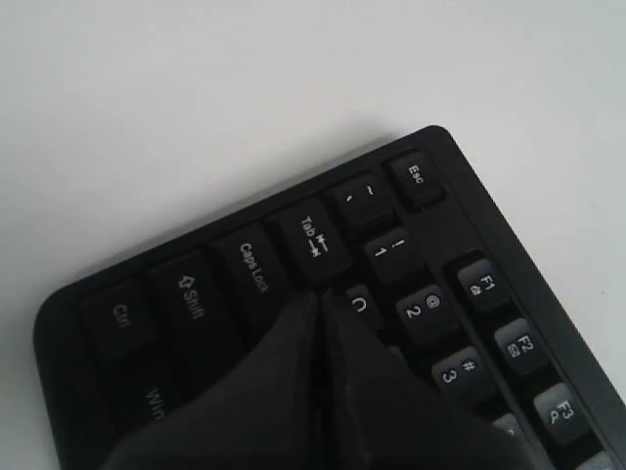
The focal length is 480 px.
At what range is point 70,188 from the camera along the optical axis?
15.8 centimetres

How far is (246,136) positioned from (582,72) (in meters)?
0.14

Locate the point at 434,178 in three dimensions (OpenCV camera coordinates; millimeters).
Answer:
(38, -11, 151)

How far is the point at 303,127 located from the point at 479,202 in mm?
67

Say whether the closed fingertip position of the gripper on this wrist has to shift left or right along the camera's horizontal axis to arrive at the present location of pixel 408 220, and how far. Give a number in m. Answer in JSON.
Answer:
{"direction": "right", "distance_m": 0.028}

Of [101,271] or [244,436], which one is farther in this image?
[101,271]

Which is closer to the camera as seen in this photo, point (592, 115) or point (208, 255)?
point (208, 255)

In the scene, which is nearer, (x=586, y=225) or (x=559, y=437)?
(x=559, y=437)

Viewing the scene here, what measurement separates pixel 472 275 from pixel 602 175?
8.2 cm

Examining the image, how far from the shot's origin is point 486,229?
0.489ft

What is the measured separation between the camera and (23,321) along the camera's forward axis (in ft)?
0.47

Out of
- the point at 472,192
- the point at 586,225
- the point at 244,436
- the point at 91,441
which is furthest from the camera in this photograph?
the point at 586,225

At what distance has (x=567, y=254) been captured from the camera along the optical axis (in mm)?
172

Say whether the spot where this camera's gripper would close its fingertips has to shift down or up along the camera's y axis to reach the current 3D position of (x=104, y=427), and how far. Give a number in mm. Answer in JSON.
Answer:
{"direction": "down", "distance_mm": 21}

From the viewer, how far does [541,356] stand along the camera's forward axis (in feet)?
0.44

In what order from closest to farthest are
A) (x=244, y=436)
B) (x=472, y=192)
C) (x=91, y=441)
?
(x=244, y=436) → (x=91, y=441) → (x=472, y=192)

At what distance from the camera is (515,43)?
0.20m

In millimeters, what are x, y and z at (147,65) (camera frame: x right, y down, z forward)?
(-60, -55, 177)

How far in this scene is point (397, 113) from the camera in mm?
182

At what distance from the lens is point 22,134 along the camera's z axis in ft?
0.53

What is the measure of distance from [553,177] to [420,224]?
0.07 meters

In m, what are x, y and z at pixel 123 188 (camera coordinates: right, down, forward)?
(-0.063, -0.009, 0.161)

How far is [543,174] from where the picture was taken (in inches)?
7.12

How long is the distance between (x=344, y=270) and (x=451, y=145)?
0.06 m

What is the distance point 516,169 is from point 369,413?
0.467 feet

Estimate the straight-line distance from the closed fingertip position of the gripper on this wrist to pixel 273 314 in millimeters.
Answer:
20

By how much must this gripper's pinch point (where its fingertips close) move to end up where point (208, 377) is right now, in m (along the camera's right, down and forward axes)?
(-0.029, 0.009, 0.007)
